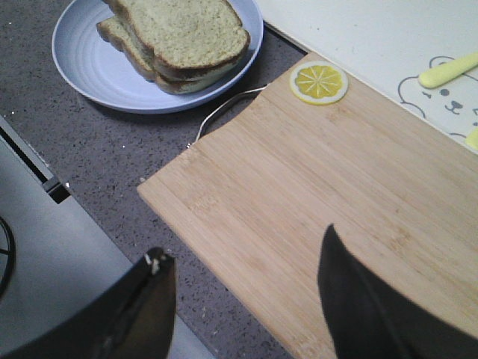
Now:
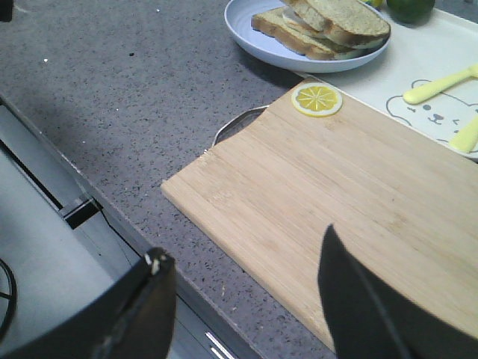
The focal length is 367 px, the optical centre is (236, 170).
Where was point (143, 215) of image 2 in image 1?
[118, 220]
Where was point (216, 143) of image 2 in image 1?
[201, 136]
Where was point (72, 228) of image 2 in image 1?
[56, 202]
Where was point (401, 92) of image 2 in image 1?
[417, 72]
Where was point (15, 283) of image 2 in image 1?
[13, 239]
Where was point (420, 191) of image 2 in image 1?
[428, 201]
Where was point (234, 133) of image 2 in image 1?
[223, 123]
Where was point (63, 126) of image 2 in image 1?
[30, 109]
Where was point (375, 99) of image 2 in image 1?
[386, 81]
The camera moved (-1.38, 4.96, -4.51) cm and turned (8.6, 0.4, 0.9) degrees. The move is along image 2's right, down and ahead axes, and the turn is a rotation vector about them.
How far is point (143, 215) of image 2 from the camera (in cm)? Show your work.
In image 1: (118, 220)
Lens distortion: small
With the camera's turn undone = (118, 220) rotated by (-8.6, -0.4, -0.9) degrees = (112, 280)
Parallax in y = 280 - 215 = 65 px
Pixels from centre = 280 - 170 = 110 px
Depth = (focal length * move down - pixels from centre * move ahead) / parallax = (367 * 4.96 - 110 * (-4.51)) / 65 = (1820.32 - (-496.1)) / 65 = 2316.42 / 65 = 35.6 cm
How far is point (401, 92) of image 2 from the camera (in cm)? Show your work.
In image 1: (417, 72)
Lens distortion: small
With the camera's turn undone = (417, 72) rotated by (-8.6, -0.4, -0.9) degrees = (408, 127)
Parallax in y = 127 - 92 = 35 px
Pixels from centre = 127 - 170 = -43 px
Depth = (focal length * move down - pixels from centre * move ahead) / parallax = (367 * 4.96 - (-43) * (-4.51)) / 35 = (1820.32 - 193.93) / 35 = 1626.39 / 35 = 46.5 cm
